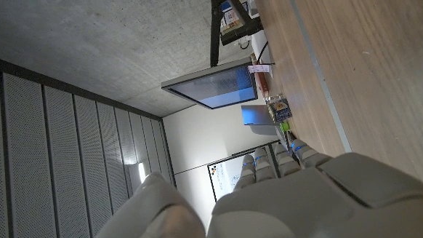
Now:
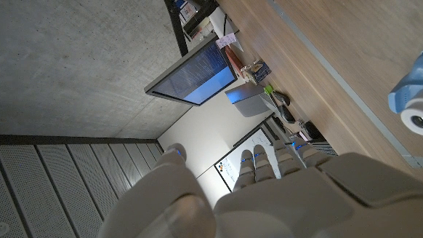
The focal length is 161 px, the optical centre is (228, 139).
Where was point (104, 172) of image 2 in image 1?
[100, 133]
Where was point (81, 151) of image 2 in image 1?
[85, 106]
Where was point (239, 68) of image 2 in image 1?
[263, 90]
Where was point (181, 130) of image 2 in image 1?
[188, 119]
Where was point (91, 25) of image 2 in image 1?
out of view
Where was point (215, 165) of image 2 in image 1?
[208, 166]
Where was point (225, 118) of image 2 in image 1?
[234, 124]
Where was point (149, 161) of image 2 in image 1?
[147, 140]
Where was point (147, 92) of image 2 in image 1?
[165, 87]
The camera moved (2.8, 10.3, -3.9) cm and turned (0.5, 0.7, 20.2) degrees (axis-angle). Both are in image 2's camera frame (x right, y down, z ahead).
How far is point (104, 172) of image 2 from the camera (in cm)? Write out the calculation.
Match in image 1: (100, 133)
Lens distortion: small
With the camera's turn undone = (100, 133) rotated by (-0.5, -0.7, -20.2) degrees = (103, 180)
Shift in y = 180 - 172 = 8 px, too small to triangulate
Estimated depth ≈ 159.3 cm
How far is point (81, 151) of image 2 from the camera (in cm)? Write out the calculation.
Match in image 1: (85, 106)
Lens distortion: small
With the camera's turn undone = (85, 106) rotated by (-0.5, -0.7, -20.2) degrees = (79, 159)
Shift in y = 159 - 151 = 8 px, too small to triangulate
Estimated depth ≈ 151.9 cm
